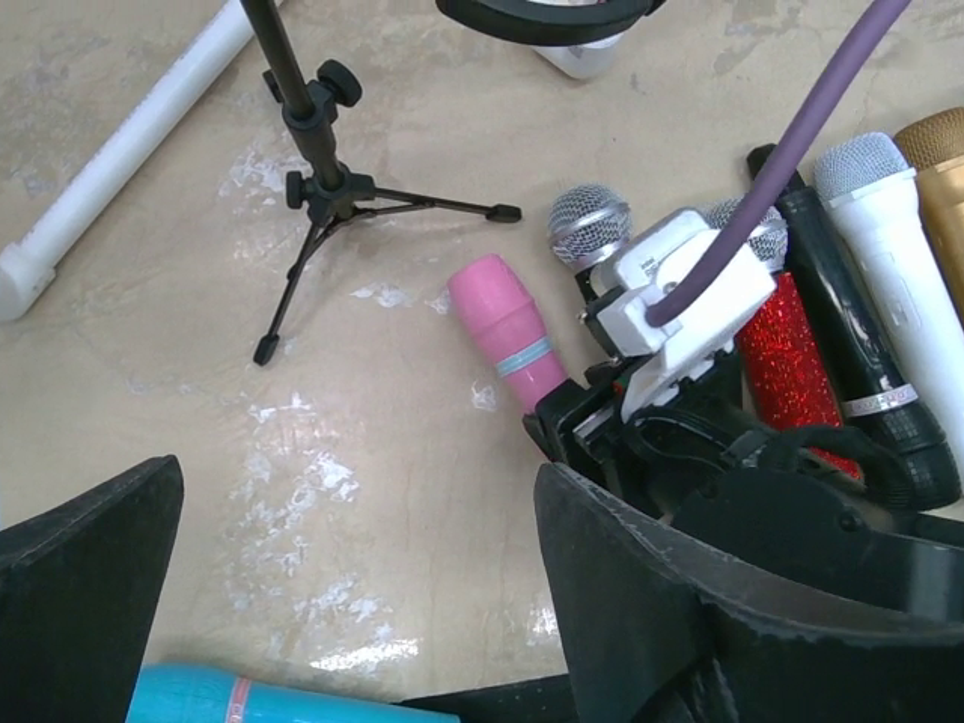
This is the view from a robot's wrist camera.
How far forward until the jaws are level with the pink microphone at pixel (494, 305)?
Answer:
20.5 centimetres
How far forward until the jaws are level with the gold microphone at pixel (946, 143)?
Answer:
26.7 centimetres
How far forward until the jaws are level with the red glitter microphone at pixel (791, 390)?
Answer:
16.3 centimetres
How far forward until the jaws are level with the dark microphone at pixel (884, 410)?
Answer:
14.9 centimetres
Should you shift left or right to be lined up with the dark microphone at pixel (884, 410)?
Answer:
Right
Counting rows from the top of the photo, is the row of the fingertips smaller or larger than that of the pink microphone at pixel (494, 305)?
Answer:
Larger
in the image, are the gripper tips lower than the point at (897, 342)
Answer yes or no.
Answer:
Yes
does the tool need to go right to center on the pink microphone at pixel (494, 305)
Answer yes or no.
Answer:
Yes
